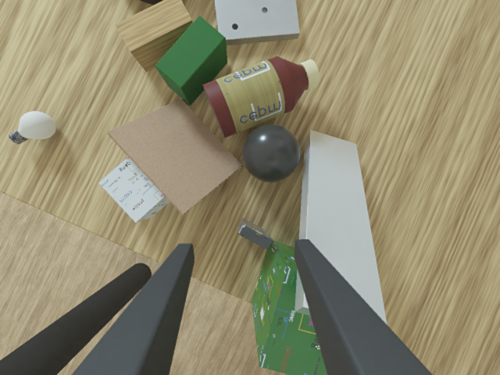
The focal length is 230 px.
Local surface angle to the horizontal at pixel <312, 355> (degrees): 0
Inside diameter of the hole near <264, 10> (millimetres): 8
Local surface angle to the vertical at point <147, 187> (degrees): 90
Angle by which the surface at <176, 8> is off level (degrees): 0
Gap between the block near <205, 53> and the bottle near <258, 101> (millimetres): 10
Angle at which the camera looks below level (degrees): 87
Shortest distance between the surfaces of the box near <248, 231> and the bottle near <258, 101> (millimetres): 99
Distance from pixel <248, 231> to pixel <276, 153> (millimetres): 86
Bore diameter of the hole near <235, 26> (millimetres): 8
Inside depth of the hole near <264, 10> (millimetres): 4
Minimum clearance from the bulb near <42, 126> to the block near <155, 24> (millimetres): 123
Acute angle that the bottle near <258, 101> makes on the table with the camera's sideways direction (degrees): 23
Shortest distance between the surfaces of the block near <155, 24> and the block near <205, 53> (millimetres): 6
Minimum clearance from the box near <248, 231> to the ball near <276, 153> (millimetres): 50
